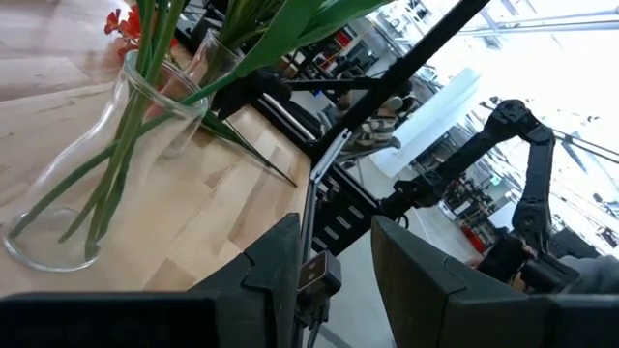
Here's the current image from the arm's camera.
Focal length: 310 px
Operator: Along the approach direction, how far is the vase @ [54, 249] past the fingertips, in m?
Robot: 0.071
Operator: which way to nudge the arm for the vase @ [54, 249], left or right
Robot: left
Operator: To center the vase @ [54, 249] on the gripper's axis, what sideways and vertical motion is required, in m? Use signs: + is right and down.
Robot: (-0.173, 0.055)
